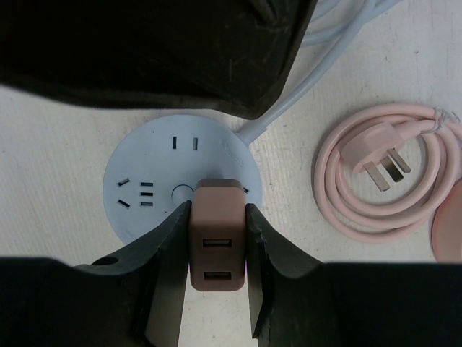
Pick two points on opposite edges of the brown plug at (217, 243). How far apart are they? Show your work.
Real size: about 5.5 cm
Edges: (217, 179), (217, 290)
Apparent size = 290 - 179 = 111 px
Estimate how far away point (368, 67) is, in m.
0.195
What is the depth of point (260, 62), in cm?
6.8
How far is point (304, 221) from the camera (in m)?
0.216
